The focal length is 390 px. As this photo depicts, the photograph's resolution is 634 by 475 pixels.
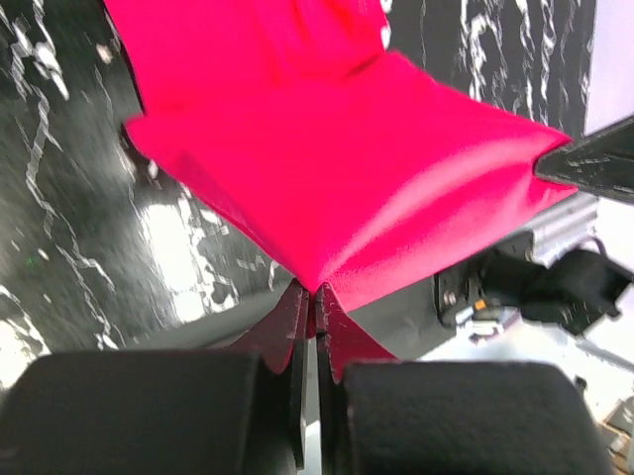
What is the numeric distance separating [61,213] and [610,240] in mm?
812

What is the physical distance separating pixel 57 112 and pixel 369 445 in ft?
0.91

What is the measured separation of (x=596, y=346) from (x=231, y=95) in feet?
2.49

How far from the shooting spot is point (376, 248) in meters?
0.17

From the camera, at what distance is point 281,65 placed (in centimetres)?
29.5

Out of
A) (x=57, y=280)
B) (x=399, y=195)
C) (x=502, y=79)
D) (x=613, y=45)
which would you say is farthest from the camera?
(x=613, y=45)

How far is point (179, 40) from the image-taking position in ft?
0.84

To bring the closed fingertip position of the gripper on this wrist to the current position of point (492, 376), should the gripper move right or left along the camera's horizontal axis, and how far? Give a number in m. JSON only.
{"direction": "right", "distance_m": 0.017}

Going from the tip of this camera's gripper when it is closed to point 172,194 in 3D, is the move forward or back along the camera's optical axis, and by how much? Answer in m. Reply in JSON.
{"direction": "forward", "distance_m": 0.130}

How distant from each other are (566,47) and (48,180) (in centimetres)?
61.0

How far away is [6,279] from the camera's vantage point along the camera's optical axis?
23.7cm

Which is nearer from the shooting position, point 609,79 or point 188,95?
point 188,95

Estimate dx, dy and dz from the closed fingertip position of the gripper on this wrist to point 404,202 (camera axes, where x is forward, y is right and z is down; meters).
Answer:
(0.029, 0.042, -0.037)

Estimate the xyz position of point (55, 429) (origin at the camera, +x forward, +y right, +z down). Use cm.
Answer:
(3.0, -2.1, 1.5)

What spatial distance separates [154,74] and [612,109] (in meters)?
0.69

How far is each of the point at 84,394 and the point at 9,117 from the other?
0.26 metres

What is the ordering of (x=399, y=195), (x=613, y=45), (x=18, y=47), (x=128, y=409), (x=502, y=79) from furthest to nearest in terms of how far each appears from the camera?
(x=613, y=45) → (x=502, y=79) → (x=18, y=47) → (x=399, y=195) → (x=128, y=409)

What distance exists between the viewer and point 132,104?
0.25 meters

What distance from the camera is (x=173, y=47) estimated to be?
0.840 ft

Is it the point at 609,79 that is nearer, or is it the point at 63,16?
the point at 63,16

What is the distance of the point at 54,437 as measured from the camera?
0.098ft

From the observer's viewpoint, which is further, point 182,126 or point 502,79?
point 502,79

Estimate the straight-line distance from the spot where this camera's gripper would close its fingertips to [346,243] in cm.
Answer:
2.3

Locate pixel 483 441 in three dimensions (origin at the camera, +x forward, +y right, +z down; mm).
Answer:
(29, 13, 15)

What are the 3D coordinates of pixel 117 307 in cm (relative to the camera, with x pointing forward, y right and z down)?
(27.5, -14.4, 4.8)

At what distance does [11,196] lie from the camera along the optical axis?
22.9cm

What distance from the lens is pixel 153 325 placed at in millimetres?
292
